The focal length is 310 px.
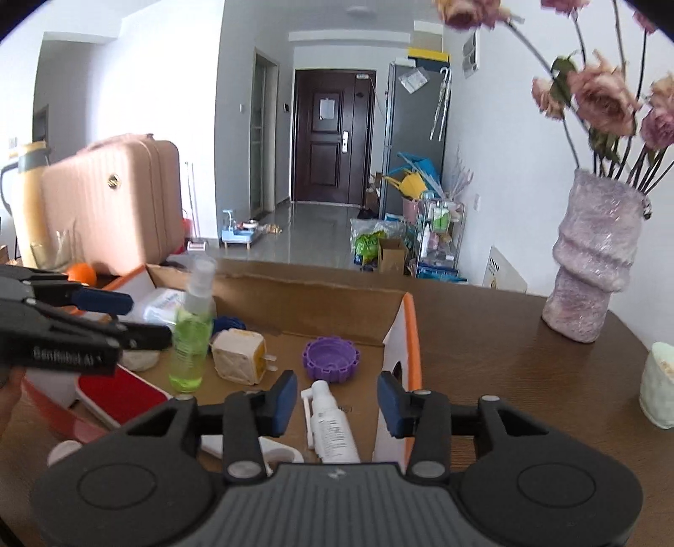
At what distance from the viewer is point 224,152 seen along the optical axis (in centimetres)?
251.0

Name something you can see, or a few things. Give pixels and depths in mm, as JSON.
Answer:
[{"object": "cream cube-shaped plug", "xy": [239, 356], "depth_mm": 260}, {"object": "pale mauve ribbed vase", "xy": [592, 269], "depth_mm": 315}]

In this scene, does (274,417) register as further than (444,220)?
No

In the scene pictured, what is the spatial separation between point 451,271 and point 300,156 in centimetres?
340.7

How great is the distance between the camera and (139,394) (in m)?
0.216

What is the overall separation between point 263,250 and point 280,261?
0.300 meters

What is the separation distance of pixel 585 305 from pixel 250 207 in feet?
11.480

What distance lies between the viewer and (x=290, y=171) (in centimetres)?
438.8

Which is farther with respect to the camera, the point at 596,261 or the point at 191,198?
the point at 191,198

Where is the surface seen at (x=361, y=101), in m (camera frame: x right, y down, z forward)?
(0.324, -2.890, 3.770)

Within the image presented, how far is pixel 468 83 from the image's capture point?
1620 millimetres

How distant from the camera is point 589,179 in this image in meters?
0.287

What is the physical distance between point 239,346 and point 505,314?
0.375m

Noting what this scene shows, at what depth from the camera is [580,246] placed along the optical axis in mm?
324

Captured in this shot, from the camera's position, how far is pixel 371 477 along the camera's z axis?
0.054 meters

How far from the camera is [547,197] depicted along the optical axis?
0.813m

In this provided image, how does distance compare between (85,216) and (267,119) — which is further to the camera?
(267,119)

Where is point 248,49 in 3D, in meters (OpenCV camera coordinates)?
(-0.920, -2.597, 2.296)
